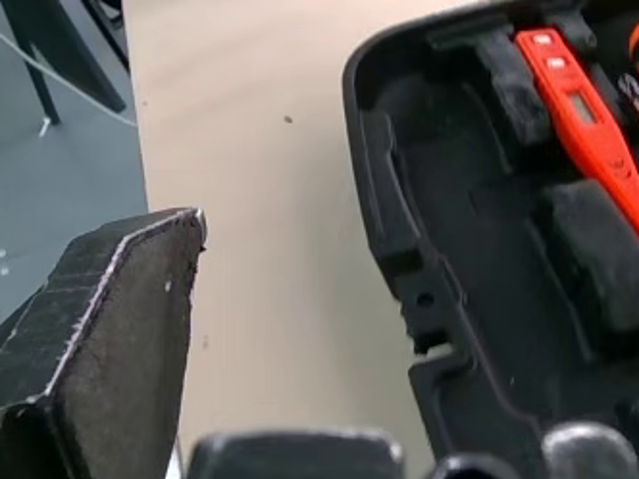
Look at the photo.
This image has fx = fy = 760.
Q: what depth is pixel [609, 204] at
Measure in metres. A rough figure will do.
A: 0.22 metres
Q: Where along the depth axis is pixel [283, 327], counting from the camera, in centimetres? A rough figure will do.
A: 24 centimetres
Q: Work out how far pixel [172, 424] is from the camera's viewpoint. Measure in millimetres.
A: 89 millimetres
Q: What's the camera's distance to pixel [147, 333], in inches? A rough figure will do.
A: 3 inches
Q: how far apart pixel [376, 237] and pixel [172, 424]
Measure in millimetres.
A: 138 millimetres
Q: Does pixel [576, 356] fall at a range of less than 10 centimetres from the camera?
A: no
